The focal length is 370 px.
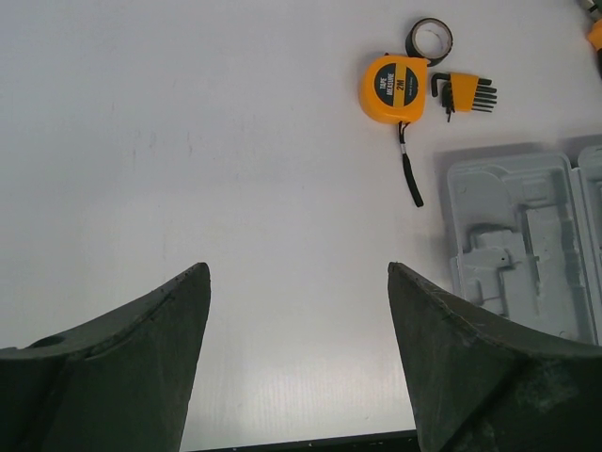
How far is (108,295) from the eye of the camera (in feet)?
1.011

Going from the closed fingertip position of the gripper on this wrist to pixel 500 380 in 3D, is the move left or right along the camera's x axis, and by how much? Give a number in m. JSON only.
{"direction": "right", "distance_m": 0.037}

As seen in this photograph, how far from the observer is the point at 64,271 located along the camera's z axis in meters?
0.306

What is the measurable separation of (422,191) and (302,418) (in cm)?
23.1

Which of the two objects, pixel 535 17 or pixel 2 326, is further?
pixel 535 17

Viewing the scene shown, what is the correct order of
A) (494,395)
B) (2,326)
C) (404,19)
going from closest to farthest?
(494,395) → (2,326) → (404,19)

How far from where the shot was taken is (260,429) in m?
0.314

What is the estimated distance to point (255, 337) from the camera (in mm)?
318

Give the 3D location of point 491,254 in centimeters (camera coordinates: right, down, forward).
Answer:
(17.0, 2.5, 32.9)

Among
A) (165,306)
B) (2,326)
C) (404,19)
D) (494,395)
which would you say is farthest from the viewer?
(404,19)

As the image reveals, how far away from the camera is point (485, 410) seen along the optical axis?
0.231ft

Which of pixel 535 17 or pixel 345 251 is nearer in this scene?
pixel 345 251

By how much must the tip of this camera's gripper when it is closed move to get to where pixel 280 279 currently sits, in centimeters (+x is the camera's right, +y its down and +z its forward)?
(-1.8, 2.8, 17.4)

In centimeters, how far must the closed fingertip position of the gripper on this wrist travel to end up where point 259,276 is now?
17.8

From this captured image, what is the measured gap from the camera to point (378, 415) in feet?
1.066

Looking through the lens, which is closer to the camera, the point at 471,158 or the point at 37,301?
the point at 37,301

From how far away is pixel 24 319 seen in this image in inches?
11.83

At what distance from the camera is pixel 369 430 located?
32.3 centimetres

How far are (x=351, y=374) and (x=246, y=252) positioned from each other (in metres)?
0.142

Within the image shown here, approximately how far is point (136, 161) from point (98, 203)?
1.91 inches

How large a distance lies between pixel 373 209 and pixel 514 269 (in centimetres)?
13.8

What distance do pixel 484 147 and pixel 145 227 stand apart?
322mm

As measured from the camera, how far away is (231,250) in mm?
320

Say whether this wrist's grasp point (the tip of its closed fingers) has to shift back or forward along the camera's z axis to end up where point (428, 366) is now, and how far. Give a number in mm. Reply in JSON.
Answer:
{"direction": "back", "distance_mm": 47}

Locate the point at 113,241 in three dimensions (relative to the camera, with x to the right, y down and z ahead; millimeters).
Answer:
(-163, 13, 311)

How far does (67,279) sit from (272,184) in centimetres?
19.1

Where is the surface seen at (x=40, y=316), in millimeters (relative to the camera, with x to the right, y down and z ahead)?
(-219, 75, 302)
